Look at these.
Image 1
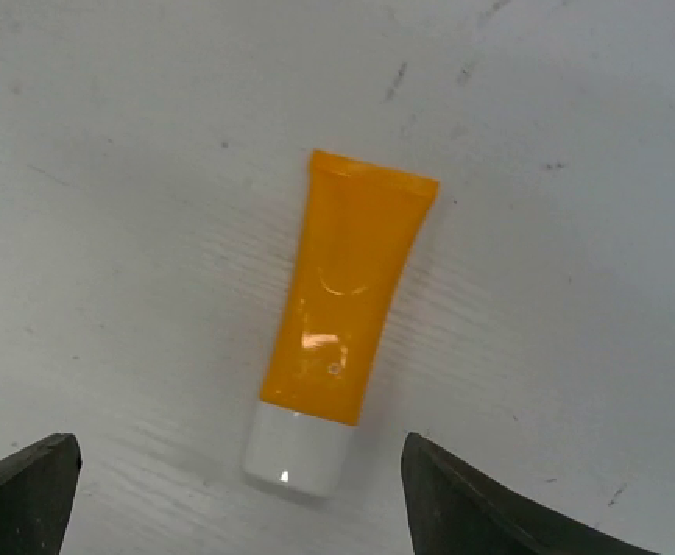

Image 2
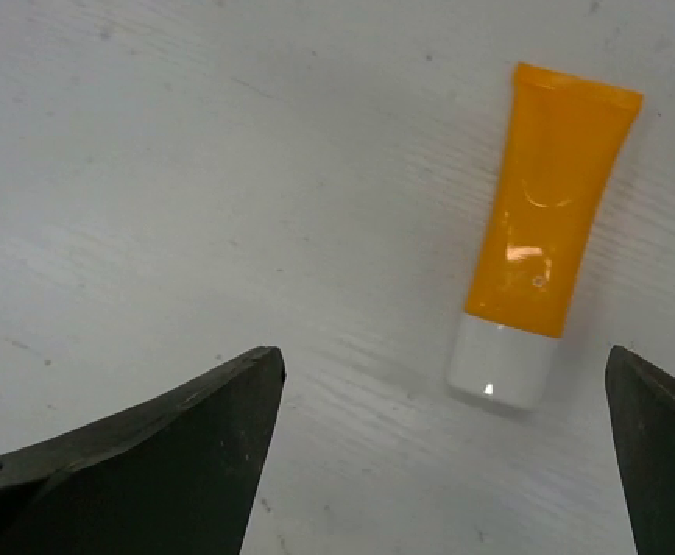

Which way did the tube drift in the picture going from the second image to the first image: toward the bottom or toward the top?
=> toward the bottom
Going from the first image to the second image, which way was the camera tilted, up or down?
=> down
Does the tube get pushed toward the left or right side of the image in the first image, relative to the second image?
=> left
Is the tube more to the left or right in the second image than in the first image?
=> right
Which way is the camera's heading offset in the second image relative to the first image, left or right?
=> left
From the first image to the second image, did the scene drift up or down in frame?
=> up
